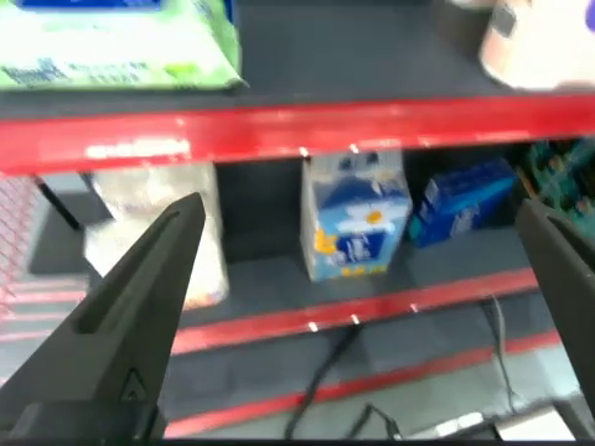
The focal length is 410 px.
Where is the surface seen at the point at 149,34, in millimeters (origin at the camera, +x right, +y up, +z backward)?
(-101, 130, -293)

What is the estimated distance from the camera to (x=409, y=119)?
1.124ft

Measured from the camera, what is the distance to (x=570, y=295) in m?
0.094

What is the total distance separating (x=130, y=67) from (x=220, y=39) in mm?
66

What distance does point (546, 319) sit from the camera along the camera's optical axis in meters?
1.076

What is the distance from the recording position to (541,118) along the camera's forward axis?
0.362m

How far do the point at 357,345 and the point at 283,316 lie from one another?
1.452ft

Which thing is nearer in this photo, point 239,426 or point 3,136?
point 3,136

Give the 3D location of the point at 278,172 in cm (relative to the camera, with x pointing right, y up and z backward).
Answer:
(-3.6, 9.9, -82.5)

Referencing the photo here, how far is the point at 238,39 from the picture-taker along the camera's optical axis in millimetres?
374

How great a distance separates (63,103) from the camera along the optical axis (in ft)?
1.036

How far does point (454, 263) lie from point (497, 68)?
44.7 cm

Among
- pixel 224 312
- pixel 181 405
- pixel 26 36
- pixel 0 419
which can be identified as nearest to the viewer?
pixel 0 419

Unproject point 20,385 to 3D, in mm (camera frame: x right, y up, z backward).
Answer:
(-45, -27, -71)

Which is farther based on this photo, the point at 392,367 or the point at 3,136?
the point at 392,367

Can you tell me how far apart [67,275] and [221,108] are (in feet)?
3.453

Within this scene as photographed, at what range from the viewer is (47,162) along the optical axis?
1.053 ft

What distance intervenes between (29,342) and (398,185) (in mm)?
1030

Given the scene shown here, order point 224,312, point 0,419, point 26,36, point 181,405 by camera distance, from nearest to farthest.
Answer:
point 0,419, point 26,36, point 224,312, point 181,405

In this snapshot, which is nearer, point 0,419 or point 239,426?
point 0,419

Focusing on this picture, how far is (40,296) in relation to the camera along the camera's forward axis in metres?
1.141

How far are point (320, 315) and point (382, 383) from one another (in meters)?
0.463

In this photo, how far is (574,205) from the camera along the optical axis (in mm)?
711
